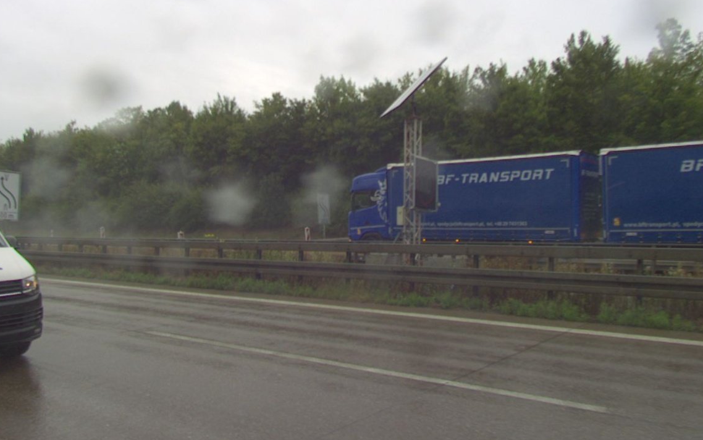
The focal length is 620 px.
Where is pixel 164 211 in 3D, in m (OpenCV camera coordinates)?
(-16.74, -0.81, 53.69)

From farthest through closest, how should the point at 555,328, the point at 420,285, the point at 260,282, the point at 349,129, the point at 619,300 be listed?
the point at 349,129 > the point at 260,282 > the point at 420,285 > the point at 619,300 > the point at 555,328

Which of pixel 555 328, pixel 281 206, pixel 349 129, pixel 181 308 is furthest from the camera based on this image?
pixel 281 206

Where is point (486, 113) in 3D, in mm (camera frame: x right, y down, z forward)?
(7994, -6217, 37899)

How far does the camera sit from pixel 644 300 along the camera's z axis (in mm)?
10089

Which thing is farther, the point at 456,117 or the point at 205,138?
the point at 205,138

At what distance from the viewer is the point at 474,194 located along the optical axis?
24.6 m

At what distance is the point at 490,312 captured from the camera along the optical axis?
1061cm

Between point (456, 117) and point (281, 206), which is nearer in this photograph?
point (456, 117)

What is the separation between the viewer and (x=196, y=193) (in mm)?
49625

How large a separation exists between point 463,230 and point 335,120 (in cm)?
2289

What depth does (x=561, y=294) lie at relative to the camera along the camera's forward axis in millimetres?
11304

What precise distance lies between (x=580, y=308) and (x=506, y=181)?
14.4m

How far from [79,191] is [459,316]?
62385 mm

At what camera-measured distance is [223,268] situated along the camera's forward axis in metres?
14.9

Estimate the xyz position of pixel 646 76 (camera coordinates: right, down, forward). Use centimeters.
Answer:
(1621, -773, 3598)

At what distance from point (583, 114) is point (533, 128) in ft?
9.89

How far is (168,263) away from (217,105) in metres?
44.7

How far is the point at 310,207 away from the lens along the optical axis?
151 feet

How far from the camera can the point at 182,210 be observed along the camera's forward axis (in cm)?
5134

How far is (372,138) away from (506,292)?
3351cm

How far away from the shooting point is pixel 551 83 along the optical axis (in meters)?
38.5

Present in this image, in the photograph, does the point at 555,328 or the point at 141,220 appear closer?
the point at 555,328
